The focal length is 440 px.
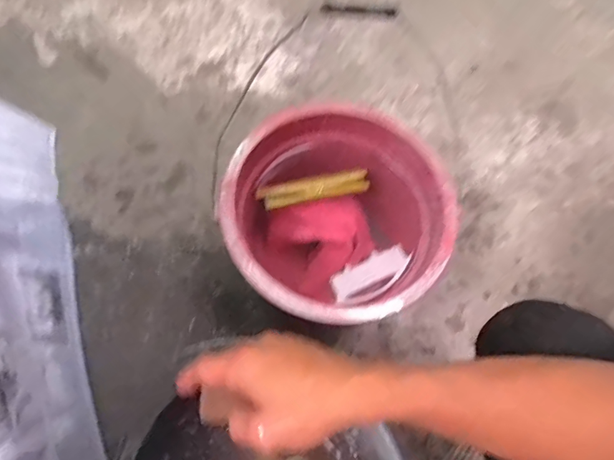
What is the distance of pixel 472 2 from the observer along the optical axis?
3.631ft

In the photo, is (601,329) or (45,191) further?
(45,191)

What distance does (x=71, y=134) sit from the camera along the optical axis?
76.5cm

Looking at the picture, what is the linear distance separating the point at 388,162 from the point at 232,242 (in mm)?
234

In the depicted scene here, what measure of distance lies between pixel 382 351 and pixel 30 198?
22.62 inches

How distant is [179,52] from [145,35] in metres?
0.07

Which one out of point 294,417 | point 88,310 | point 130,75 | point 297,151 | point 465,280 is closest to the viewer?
point 294,417

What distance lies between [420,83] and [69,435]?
2.890ft

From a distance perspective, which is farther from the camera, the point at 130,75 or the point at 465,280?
the point at 130,75

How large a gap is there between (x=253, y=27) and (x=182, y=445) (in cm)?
75.4

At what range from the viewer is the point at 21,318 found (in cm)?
54.9

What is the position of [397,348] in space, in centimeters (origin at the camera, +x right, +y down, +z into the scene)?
(13.9, 18.3, 68.2)

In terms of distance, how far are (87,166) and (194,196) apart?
18.4cm

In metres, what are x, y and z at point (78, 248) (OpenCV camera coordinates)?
(-0.354, 0.029, 0.689)

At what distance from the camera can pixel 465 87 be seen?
0.91 metres

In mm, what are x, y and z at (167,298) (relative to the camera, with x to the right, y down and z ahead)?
(-219, 107, 698)

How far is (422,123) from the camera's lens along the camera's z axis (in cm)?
89.8

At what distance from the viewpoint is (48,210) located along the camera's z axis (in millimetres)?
677

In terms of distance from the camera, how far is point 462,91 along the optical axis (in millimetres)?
912

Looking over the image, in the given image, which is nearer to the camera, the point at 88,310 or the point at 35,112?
the point at 88,310

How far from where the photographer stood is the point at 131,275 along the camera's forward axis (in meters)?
0.69

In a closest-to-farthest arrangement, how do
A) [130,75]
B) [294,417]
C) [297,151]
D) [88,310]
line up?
1. [294,417]
2. [297,151]
3. [88,310]
4. [130,75]

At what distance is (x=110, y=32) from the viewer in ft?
2.76
